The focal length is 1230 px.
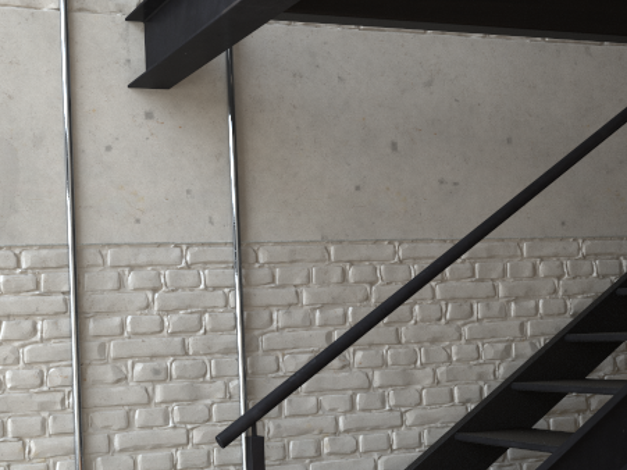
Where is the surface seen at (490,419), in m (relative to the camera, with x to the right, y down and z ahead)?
(0.64, 0.66, 4.39)

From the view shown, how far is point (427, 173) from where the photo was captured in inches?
182

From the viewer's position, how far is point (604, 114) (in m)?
4.97

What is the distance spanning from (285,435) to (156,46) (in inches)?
55.7

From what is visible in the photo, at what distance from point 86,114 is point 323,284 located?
40.2 inches

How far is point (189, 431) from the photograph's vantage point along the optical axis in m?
4.20

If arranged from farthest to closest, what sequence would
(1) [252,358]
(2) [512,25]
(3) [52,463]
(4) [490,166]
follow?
1. (4) [490,166]
2. (1) [252,358]
3. (3) [52,463]
4. (2) [512,25]

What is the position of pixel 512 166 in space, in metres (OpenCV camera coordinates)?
(0.78, -0.27, 4.78)

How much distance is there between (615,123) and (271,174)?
123 centimetres

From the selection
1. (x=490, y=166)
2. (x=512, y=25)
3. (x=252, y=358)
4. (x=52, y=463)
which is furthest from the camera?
(x=490, y=166)

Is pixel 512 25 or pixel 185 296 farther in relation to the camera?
pixel 185 296

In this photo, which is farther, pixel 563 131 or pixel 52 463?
pixel 563 131

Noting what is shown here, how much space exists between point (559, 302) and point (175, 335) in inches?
61.5

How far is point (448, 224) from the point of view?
4.64 meters

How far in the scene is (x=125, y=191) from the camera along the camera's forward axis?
4173 millimetres

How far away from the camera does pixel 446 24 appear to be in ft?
11.6

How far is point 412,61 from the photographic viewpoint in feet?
15.2

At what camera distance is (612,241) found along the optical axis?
494 cm

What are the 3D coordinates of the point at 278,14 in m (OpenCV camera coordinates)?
(-0.09, -0.59, 3.30)

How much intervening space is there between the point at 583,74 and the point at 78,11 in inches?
80.0

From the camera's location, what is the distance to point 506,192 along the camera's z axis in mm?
4758

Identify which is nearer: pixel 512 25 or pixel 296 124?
pixel 512 25

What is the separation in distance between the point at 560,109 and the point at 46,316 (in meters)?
2.18
